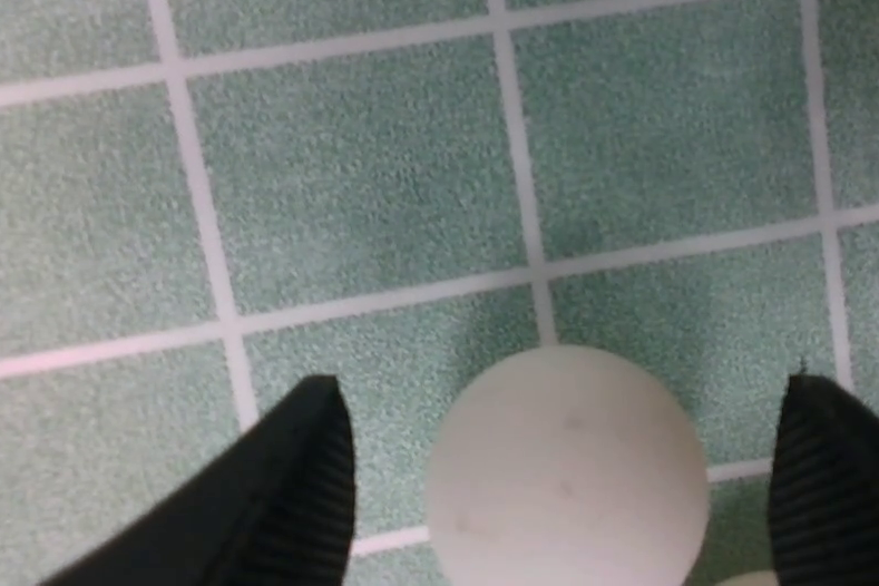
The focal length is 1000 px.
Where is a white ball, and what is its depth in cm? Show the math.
Position in the image: (568, 489)
Edge pixels: (428, 465), (704, 465)
Apparent size = 704 - 428 = 276 px
Real size ≈ 3.8 cm
Distance = focal length * real size / apparent size = 1000 * 3.8 / 276 = 13.8 cm
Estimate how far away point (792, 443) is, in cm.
11.0
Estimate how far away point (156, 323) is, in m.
0.15
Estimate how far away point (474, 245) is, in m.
0.16
